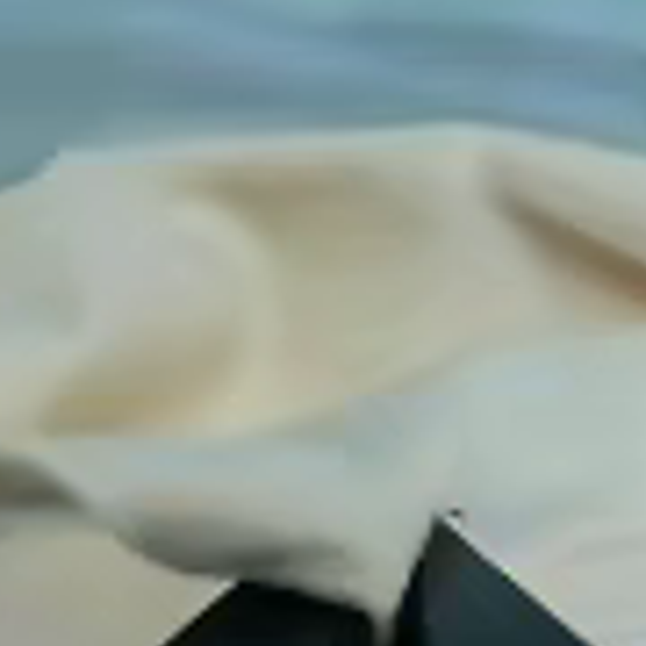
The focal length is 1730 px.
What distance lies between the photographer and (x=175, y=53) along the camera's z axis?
0.244 metres

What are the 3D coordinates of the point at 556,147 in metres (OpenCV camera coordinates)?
(0.040, -0.030, 0.294)

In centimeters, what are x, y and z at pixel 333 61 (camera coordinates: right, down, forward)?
(0.2, -4.0, 26.2)

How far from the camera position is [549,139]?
29.6cm

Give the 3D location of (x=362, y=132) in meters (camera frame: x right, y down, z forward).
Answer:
(0.006, -0.030, 0.270)

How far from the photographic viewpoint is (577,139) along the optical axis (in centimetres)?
30.3

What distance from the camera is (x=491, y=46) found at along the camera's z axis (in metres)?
0.284

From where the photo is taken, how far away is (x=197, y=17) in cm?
24.4

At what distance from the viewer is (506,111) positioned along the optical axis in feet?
0.952

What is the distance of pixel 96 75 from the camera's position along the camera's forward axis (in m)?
0.236

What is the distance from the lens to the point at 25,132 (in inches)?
9.08

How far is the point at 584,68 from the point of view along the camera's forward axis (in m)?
0.300
